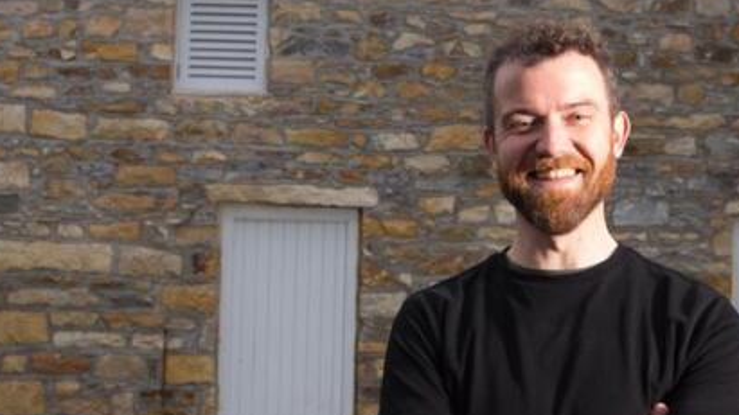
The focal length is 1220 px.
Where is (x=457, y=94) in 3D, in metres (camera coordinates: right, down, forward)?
(0.58, -0.75, 8.11)

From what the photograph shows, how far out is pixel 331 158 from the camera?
800 cm

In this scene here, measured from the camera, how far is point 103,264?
25.6ft

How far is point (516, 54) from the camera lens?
2033 millimetres

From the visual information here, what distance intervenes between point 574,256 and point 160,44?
6.34 m

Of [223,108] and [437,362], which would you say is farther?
[223,108]

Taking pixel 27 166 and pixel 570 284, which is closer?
pixel 570 284

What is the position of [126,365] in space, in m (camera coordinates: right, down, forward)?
(-1.56, 1.02, 7.75)

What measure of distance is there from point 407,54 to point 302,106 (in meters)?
0.78

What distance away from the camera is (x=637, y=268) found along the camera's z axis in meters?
2.04

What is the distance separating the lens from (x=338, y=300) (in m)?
8.04

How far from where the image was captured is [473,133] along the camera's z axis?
8076 millimetres

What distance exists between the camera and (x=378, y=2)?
320 inches

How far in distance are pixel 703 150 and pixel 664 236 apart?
0.64 m

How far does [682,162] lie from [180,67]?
3.39m

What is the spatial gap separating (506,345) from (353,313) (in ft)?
20.0

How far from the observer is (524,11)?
8176 millimetres

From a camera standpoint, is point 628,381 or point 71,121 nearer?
point 628,381

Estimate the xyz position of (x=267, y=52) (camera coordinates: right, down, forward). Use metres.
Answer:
(-0.69, -1.03, 8.12)

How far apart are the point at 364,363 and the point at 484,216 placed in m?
1.25

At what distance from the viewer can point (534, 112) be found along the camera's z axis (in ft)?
6.54
